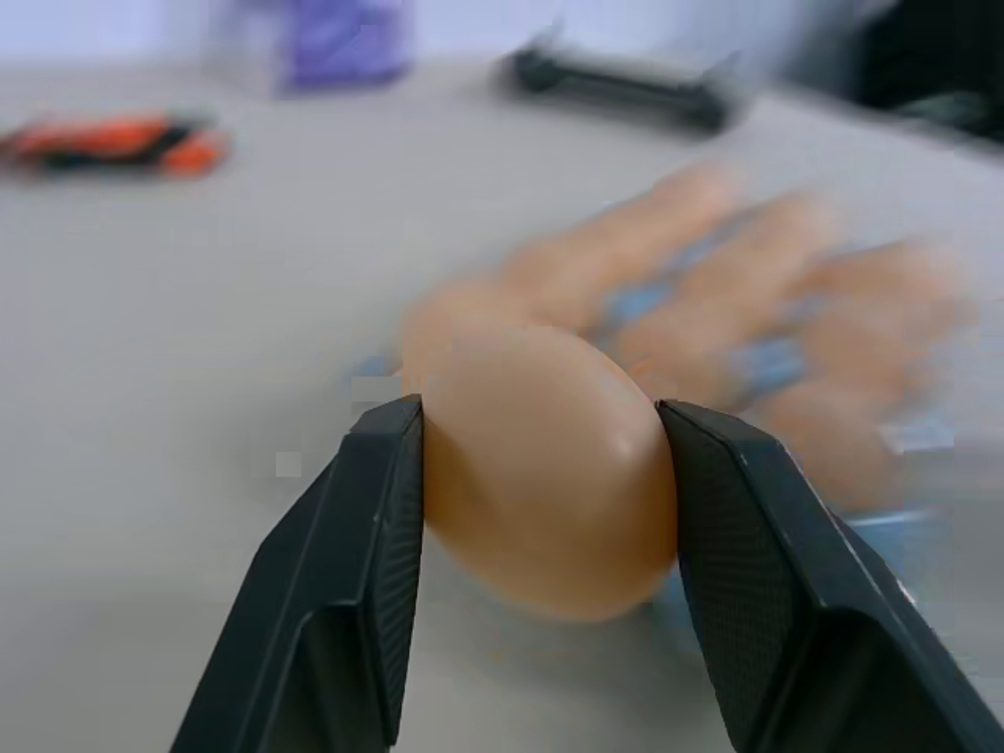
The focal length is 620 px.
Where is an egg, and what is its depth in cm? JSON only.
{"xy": [549, 461], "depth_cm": 8.7}
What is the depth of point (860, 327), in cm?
20.0
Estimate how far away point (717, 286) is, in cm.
21.7
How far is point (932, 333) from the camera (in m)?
0.21
